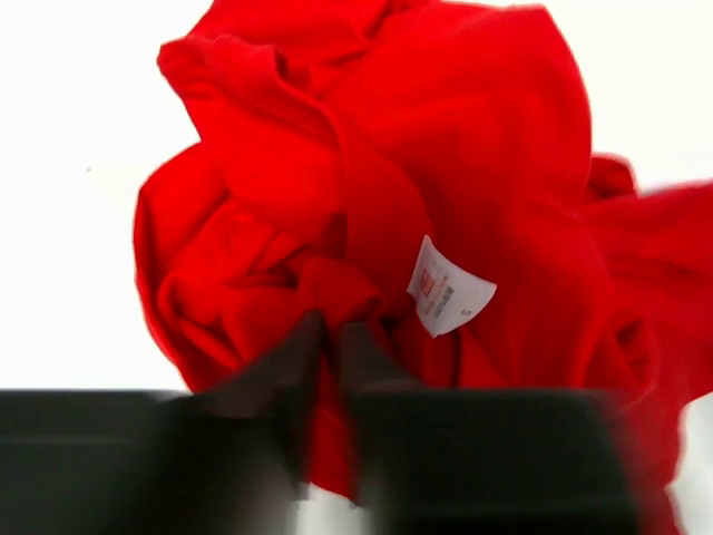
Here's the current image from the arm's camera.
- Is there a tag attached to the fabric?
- Yes
- What's the depth to the point at (x=612, y=378) (cm)?
- Its depth is about 11.4 cm.
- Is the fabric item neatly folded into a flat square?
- No, it's crumpled
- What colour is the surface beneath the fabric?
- White
- Estimate the distance from the camera to the red t-shirt at (x=447, y=167). In cm, please.
- Roughly 14.1 cm from the viewpoint.
- What's the front-to-back distance from the white label at (x=449, y=288) to the point at (x=51, y=370), relative to the camera (cm)?
- Looks like 8.6 cm.
